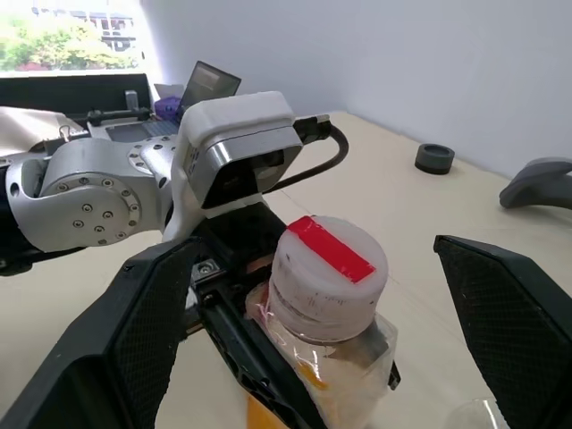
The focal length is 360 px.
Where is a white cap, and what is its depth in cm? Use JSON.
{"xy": [323, 304], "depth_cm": 11.5}
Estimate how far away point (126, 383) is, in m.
0.061
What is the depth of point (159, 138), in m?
0.242
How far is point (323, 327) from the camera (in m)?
0.123
